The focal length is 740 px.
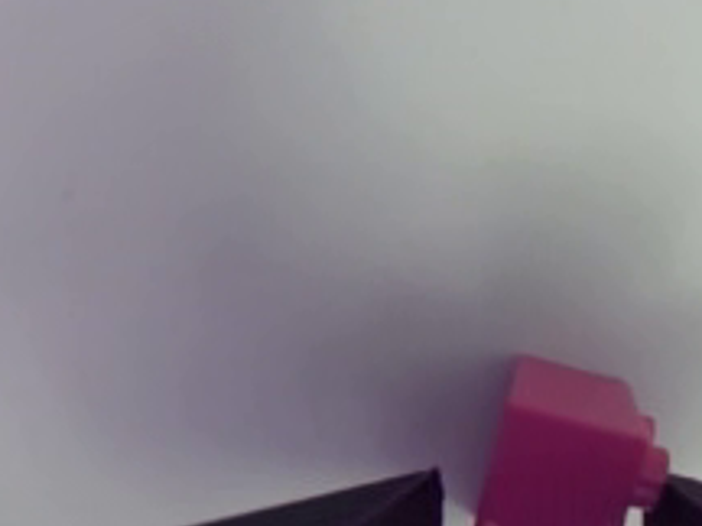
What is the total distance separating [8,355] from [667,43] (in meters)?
0.145

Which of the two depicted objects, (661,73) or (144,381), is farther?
(144,381)

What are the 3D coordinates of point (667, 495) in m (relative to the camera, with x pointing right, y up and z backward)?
(0.041, -0.031, -0.088)

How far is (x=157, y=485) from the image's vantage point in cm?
14.2

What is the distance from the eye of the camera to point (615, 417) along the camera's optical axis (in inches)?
3.70

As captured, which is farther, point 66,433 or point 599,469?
point 66,433

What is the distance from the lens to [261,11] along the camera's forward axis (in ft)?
0.423

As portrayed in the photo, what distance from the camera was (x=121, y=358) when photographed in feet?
0.465

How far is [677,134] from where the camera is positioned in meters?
0.110

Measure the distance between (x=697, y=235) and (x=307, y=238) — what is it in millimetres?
66

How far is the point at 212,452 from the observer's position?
0.451 feet

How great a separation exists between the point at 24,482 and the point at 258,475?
0.202 feet

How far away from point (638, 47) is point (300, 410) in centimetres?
8.6

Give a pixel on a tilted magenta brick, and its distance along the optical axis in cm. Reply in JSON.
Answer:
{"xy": [557, 501], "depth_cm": 9.2}

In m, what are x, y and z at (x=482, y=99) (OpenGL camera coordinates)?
(0.021, 0.027, -0.119)

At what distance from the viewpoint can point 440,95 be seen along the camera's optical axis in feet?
0.396

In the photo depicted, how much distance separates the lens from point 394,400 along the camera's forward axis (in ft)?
0.416

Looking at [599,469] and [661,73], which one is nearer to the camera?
[599,469]
